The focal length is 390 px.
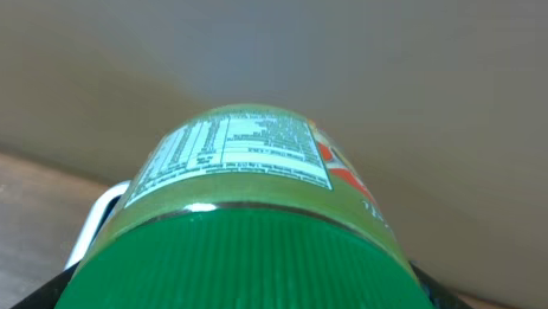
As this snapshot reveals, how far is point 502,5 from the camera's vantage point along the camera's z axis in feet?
0.617

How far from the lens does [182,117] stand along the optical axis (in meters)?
0.283

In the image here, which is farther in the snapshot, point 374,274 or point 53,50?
point 53,50

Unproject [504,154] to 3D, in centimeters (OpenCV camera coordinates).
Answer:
(14.8, 0.0, 25.7)

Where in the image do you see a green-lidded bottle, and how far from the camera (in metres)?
[239, 263], 0.057 metres

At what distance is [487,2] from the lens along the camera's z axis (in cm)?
18.8

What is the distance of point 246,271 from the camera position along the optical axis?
0.056 meters

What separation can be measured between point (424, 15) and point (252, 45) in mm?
95

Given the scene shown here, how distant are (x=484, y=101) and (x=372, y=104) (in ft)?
0.205

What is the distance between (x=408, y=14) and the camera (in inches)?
7.84

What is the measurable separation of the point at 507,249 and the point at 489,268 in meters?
0.033

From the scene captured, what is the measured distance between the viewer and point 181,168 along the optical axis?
0.080 meters

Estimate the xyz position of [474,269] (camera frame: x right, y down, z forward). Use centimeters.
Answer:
(17.6, 10.1, 35.8)

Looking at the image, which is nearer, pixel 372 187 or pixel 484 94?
pixel 484 94

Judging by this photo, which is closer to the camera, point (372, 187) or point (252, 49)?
point (252, 49)

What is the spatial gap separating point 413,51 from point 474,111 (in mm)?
57

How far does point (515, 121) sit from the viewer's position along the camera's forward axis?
0.776 feet

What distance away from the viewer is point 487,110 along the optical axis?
23.5 cm
